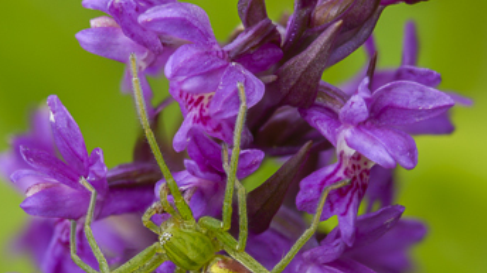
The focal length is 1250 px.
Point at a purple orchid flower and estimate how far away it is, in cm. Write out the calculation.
Pixel: (367, 140)
Edges: (307, 210), (426, 72)
Size in the image = √((426 − 307)² + (210 − 72)²) = 182 px
True size ≈ 1.4 cm
Distance = focal length × true size / size in the image = 1250 × 1.4 / 182 = 9.6 cm
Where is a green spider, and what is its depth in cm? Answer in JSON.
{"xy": [191, 236], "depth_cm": 11.2}
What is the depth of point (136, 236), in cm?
11.7
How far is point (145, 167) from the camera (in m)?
0.11
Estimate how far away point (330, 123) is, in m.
0.10
